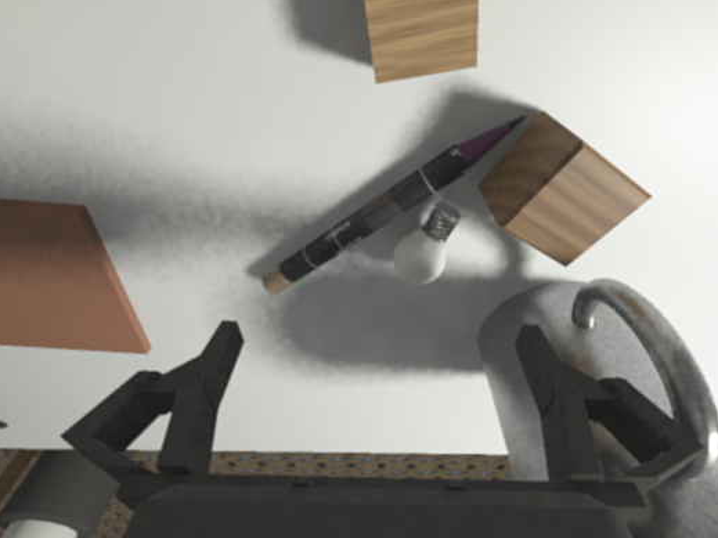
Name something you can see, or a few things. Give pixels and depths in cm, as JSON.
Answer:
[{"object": "bulb", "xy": [426, 246], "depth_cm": 14.5}, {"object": "mug", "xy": [681, 498], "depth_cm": 10.1}, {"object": "tile", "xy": [28, 275], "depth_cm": 18.0}, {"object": "marker", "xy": [386, 208], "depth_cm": 14.2}, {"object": "block", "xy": [558, 191], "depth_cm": 11.0}]

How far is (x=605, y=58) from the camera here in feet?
0.384

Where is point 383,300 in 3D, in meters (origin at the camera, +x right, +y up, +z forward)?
(0.014, -0.017, 0.190)

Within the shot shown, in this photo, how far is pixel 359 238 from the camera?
0.152 metres

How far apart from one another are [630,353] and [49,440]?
412mm

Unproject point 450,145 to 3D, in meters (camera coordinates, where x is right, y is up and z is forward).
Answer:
(0.036, 0.047, 0.137)

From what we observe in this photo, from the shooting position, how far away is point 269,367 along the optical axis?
22.9 centimetres

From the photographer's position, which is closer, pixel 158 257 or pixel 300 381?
pixel 158 257

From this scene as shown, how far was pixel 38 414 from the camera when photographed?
274 mm

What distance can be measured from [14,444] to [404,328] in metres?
0.349

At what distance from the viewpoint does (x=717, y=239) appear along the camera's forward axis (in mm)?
158

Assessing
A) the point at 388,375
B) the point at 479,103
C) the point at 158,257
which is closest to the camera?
the point at 479,103

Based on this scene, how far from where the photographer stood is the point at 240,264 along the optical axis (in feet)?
0.584

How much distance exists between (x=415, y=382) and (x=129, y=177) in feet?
0.634

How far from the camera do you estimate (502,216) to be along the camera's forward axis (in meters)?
0.120

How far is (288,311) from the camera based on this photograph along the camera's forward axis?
0.197 meters

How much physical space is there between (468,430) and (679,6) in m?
0.265
